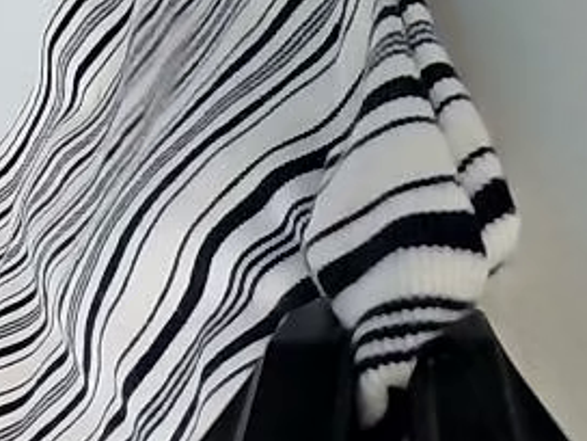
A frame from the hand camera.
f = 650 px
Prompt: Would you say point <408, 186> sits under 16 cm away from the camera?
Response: yep

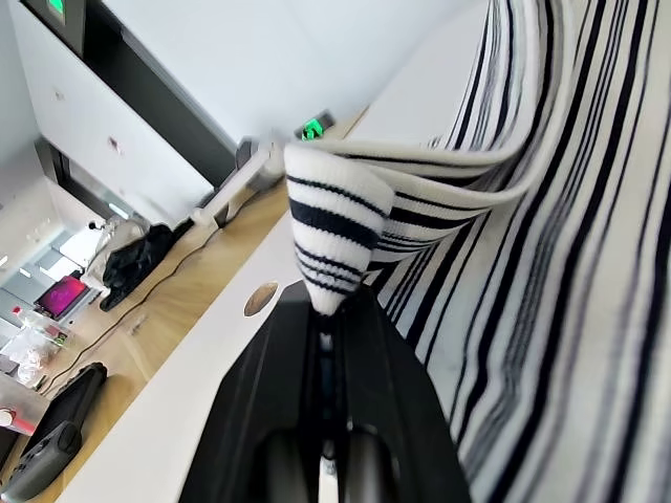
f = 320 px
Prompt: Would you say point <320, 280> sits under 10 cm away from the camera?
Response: yep

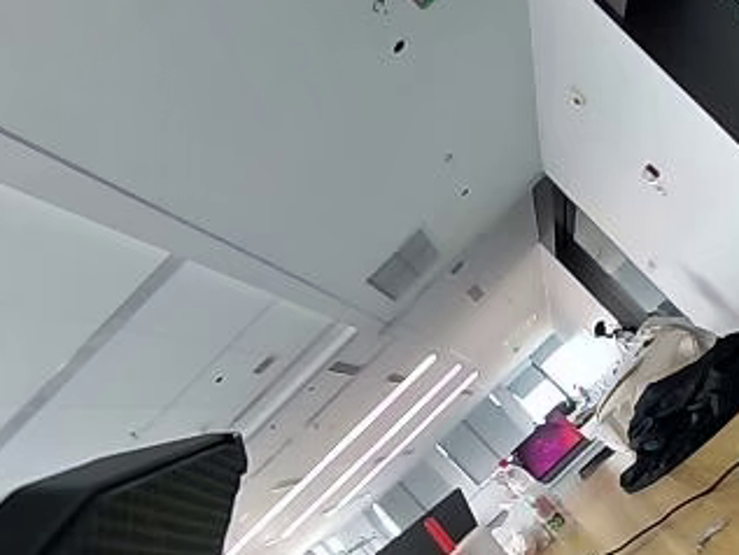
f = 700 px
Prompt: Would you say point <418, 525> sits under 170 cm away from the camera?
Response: yep

